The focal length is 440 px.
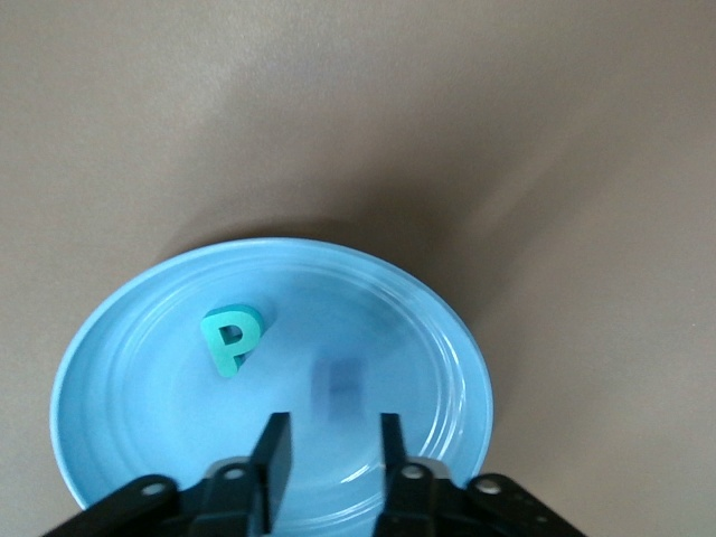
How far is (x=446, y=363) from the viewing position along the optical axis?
20.5cm

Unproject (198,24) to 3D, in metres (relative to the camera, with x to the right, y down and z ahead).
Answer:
(-0.061, -0.093, 0.160)

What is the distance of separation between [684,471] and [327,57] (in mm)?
313

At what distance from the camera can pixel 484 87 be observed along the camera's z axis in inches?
6.98

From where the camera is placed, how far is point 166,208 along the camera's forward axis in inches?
7.15

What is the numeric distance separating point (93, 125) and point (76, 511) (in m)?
0.20

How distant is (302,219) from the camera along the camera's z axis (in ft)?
0.62

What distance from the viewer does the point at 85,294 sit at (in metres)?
0.19

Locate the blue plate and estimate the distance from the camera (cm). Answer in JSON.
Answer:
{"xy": [435, 336], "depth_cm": 19.9}

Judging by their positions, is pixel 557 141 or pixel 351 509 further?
pixel 351 509

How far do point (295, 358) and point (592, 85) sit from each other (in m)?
0.18

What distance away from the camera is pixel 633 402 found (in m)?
0.24

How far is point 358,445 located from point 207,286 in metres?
0.11

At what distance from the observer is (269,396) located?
213 millimetres

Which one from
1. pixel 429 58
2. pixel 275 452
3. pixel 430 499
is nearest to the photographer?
pixel 430 499

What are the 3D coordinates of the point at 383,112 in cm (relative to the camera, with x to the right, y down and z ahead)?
(0.9, -6.6, 17.7)

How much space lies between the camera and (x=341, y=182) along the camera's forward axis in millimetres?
185

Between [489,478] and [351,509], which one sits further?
[351,509]
